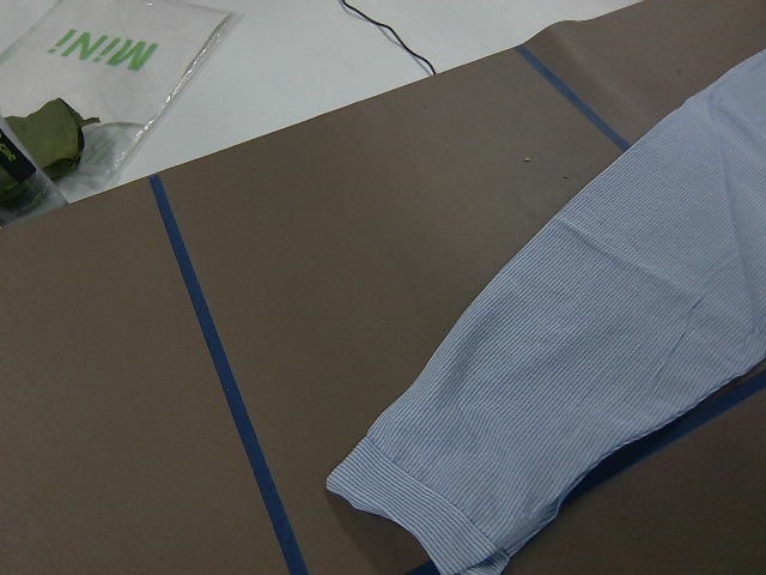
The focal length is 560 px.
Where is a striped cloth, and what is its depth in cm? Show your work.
Pixel: (628, 310)
Endpoints: (526, 246), (675, 417)
Size in pixels = √((675 − 526)² + (417 − 246)²) = 227 px
True size ≈ 16.3 cm
Distance = focal length × true size ÷ size in pixels = 560 × 16.3 ÷ 227 = 40.2 cm
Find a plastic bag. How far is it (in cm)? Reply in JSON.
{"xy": [117, 59], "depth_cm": 77.3}
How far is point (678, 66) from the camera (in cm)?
56.9
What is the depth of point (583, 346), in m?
0.403
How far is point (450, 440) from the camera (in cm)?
36.7
